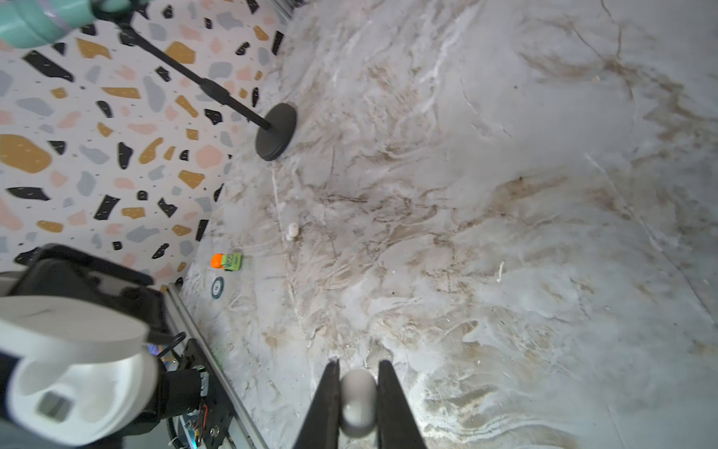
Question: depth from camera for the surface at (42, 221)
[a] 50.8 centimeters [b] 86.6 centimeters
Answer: a

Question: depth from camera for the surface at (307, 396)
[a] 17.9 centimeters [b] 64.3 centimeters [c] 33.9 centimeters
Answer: c

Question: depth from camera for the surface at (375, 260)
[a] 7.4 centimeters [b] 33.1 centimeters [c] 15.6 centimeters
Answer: b

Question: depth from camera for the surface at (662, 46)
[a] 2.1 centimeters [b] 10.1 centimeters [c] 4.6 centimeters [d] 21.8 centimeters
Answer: d

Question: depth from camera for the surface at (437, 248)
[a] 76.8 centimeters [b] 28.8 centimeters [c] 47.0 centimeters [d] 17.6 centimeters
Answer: b

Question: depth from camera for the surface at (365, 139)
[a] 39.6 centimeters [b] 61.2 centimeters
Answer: a

